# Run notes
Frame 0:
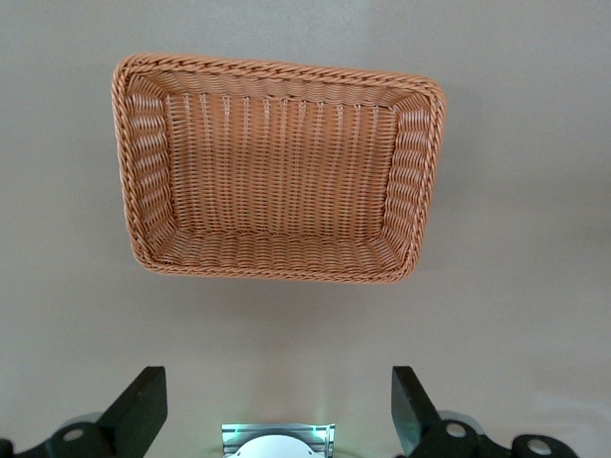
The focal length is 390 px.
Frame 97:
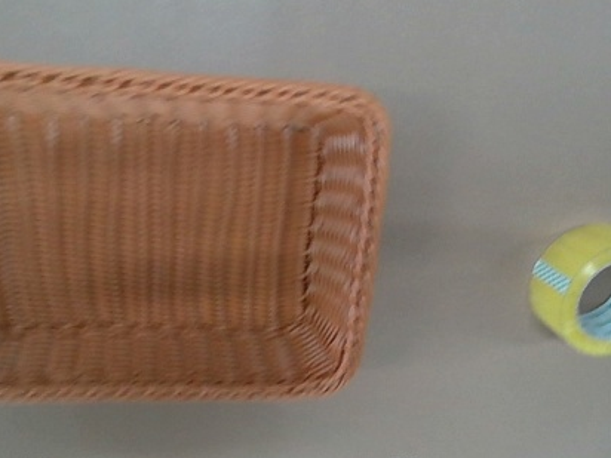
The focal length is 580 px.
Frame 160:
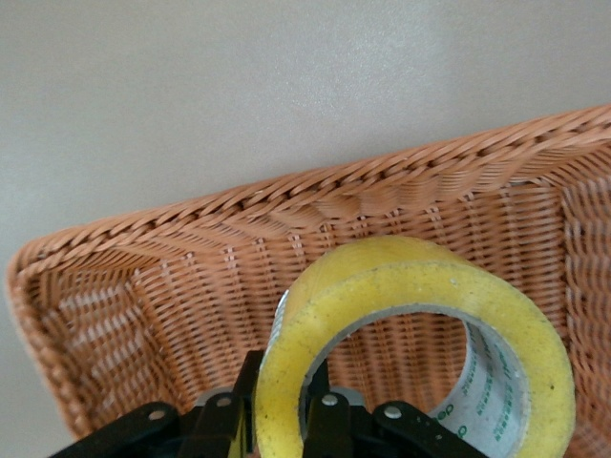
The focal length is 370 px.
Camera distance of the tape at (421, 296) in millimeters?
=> around 119 mm
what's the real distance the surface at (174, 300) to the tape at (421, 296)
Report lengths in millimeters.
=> around 186 mm
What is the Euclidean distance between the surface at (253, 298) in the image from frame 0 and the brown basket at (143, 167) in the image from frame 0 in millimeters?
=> around 235 mm
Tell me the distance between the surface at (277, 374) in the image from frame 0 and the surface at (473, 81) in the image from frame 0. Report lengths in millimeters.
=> around 499 mm
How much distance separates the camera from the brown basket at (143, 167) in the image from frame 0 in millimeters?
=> around 426 mm
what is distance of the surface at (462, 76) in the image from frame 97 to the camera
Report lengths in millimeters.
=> around 468 mm
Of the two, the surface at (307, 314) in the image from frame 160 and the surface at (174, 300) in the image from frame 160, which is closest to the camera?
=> the surface at (307, 314) in the image from frame 160
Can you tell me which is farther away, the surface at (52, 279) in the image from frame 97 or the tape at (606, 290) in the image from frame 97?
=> the tape at (606, 290) in the image from frame 97
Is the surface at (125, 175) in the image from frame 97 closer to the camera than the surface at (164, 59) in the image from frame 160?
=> no
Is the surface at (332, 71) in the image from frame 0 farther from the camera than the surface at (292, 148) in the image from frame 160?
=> yes
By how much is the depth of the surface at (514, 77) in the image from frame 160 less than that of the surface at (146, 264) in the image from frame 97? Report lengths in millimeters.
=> 252 mm
